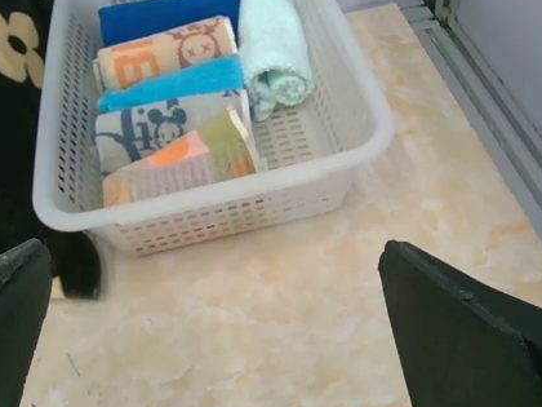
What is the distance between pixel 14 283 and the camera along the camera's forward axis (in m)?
0.120

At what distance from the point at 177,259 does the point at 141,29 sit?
0.250 m

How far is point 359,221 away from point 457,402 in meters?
0.371

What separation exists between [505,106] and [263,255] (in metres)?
0.294

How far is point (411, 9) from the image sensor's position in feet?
2.201

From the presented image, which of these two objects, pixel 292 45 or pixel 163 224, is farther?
pixel 292 45

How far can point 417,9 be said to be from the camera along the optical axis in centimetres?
67.2

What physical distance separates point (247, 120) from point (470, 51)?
306 mm

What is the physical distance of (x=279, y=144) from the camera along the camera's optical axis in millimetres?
529

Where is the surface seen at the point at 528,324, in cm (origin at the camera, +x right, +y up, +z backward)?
(4.0, -1.9, -9.1)

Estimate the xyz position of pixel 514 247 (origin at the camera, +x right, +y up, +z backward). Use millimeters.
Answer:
(187, -33, -444)

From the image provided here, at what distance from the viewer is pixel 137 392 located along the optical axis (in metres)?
0.404

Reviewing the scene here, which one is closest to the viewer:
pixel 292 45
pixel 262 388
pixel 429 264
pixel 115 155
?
pixel 429 264

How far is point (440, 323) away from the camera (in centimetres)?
11.4

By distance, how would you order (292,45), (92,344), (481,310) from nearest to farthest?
(481,310) → (92,344) → (292,45)

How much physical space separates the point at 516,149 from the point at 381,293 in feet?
0.653

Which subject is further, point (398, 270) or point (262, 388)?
point (262, 388)

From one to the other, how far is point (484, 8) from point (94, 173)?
1.458 feet

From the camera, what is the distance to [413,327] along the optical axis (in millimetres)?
128

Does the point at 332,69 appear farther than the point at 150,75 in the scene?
No

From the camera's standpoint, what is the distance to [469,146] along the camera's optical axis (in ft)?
1.674

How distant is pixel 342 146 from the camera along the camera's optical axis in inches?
18.76

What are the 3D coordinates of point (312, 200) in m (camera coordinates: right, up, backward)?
(0.032, 0.003, -0.446)
